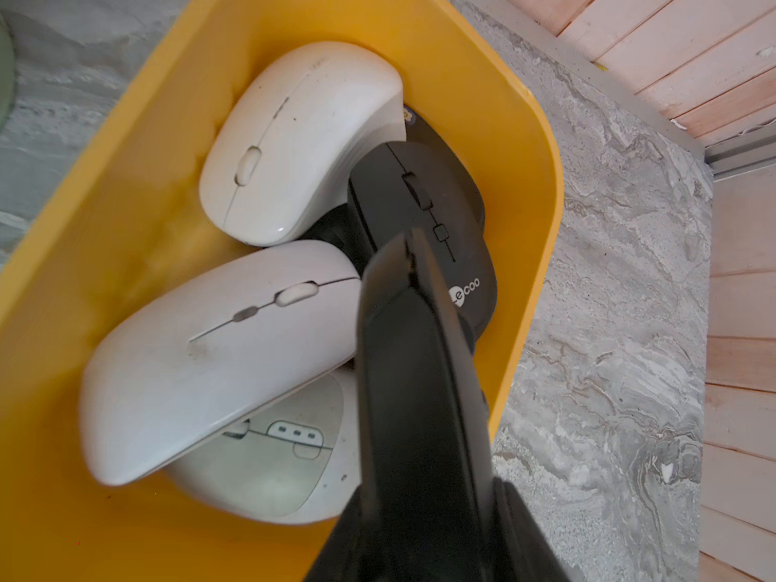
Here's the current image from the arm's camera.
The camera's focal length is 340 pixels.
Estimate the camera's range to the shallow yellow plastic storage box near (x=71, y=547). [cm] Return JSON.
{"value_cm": 10.5}
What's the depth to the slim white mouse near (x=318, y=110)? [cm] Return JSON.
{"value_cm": 14.2}
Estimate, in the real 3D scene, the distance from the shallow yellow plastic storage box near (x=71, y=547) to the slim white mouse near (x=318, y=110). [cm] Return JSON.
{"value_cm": 16.2}
